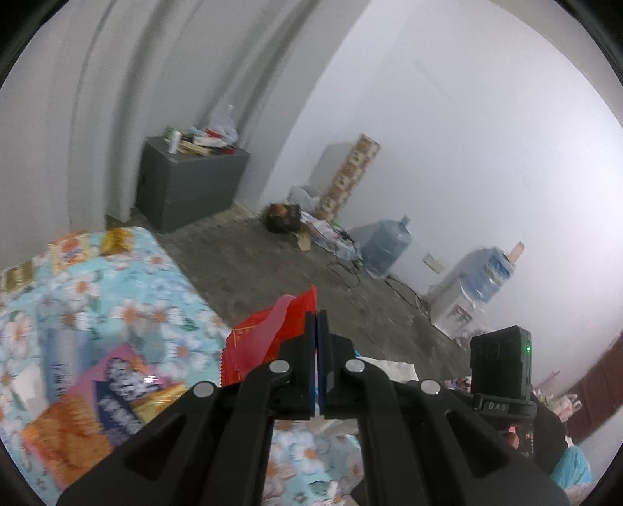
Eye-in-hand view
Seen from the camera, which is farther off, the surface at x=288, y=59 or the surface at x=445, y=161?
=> the surface at x=445, y=161
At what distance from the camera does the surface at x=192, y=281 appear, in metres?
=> 0.93 m
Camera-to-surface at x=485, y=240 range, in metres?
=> 1.43 m
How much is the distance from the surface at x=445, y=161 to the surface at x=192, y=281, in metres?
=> 1.70 m
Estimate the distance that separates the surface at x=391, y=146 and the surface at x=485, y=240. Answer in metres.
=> 0.99 m
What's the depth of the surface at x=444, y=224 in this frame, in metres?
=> 1.54 m
